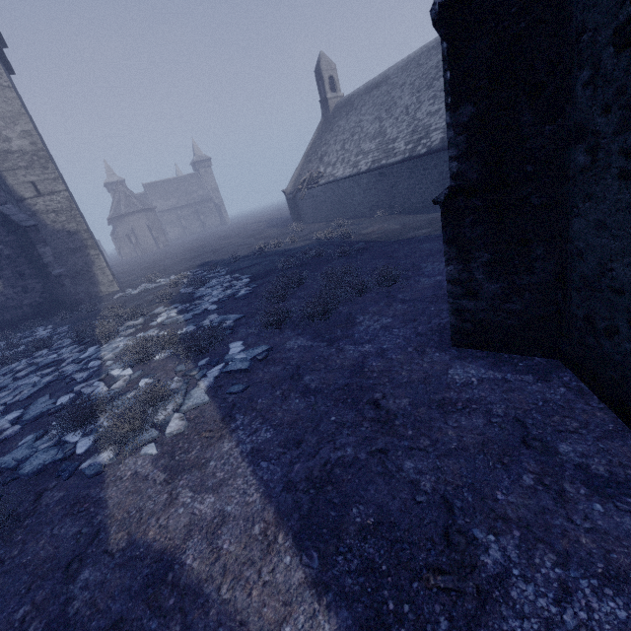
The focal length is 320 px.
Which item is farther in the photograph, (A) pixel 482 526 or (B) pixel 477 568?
(A) pixel 482 526

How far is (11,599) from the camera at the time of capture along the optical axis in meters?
3.01

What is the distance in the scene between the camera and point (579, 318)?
3.39 meters

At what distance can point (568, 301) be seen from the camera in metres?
3.53

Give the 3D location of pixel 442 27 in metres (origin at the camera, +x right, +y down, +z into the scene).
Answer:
(1.30, -2.97, 3.25)

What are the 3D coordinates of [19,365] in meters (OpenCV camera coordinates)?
(-9.68, 1.63, 10.30)

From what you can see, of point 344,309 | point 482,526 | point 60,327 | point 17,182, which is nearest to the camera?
point 482,526

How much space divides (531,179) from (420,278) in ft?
15.3

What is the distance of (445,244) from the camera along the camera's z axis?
4254mm

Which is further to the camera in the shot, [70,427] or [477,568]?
[70,427]

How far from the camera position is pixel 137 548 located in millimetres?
3152

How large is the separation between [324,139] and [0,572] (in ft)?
99.5

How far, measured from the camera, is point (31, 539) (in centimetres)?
362

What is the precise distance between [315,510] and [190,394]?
333 centimetres

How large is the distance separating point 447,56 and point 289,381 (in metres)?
4.64

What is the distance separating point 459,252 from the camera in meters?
4.18

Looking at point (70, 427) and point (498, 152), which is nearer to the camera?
point (498, 152)

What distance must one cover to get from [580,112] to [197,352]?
7.08m

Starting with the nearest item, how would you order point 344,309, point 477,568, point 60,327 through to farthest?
1. point 477,568
2. point 344,309
3. point 60,327

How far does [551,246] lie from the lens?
3.52 m

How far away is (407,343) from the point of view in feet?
17.4

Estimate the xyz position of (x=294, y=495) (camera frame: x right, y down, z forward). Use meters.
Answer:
(-0.22, 1.84, 3.23)

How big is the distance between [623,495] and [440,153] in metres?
16.8
